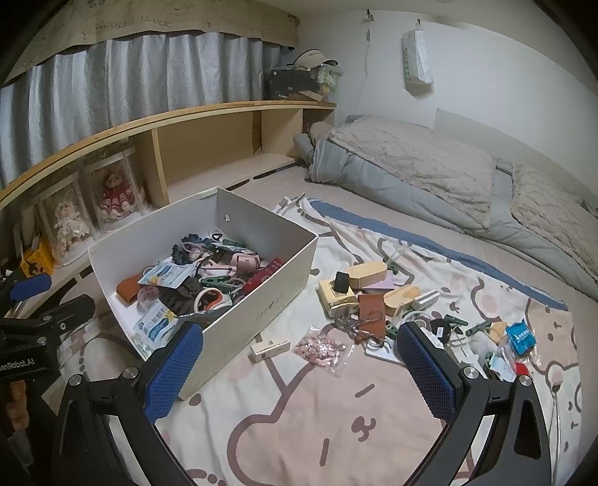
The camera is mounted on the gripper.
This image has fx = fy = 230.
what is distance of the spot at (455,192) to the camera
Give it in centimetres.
approx. 65.5 centimeters

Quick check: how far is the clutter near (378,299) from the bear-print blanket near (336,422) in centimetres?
approx. 22.2 centimeters

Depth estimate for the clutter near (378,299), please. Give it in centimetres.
approx. 38.3 centimeters

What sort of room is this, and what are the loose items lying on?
A bedroom; they're on a cartoon-print blanket.

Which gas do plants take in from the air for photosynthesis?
Carbon dioxide.

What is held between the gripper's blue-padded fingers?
Nothing, they're open and empty.

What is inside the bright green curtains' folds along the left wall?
The curtains are grey, not bright green; nothing is visible in the folds.

